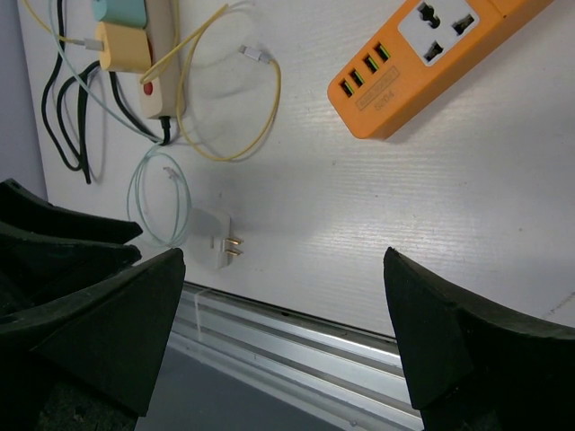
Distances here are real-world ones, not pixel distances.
- spatial distance the point at (x=372, y=254) to the point at (x=167, y=158): 28.4 centimeters.
- the point at (x=363, y=265) camera depth: 28.3 centimeters.
- the point at (x=16, y=48) distance from lens: 68.6 centimeters.
- measured distance the point at (x=363, y=265) to the point at (x=16, y=334): 24.5 centimeters.
- lens-to-point at (x=167, y=158) distance: 43.1 centimeters.
- camera range gap the point at (x=131, y=66) over the point at (x=453, y=409): 27.7 centimeters.
- sensor-to-point at (x=16, y=334) distance: 6.2 centimeters.
- depth of the point at (x=372, y=254): 27.6 centimeters.
